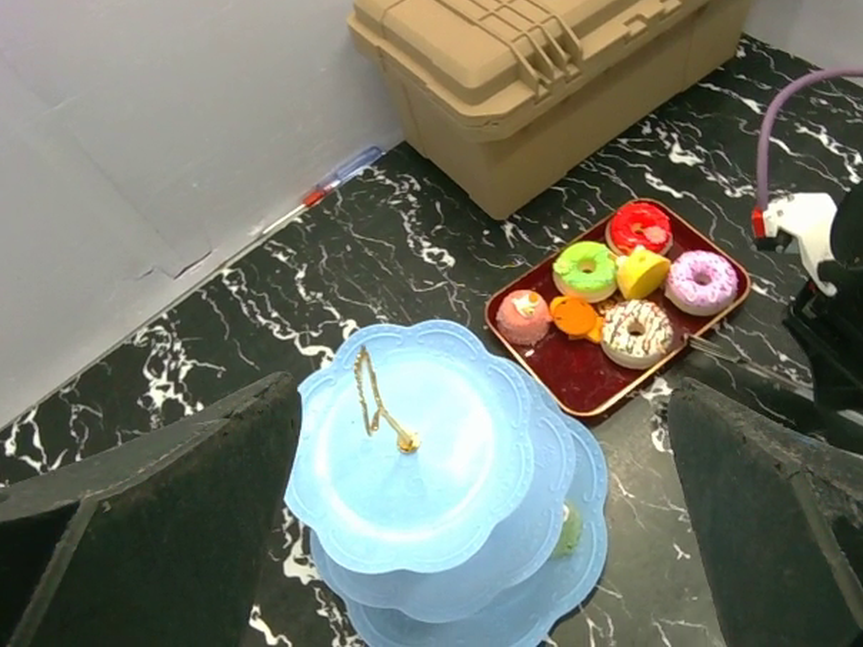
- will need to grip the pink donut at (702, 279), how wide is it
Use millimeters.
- 65 millimeters
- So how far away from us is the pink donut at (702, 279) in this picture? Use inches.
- 24.6 inches
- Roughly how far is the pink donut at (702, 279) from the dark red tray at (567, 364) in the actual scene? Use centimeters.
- 16.2 centimeters
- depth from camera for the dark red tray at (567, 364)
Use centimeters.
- 61.6 centimeters
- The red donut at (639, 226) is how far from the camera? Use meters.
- 0.659 meters
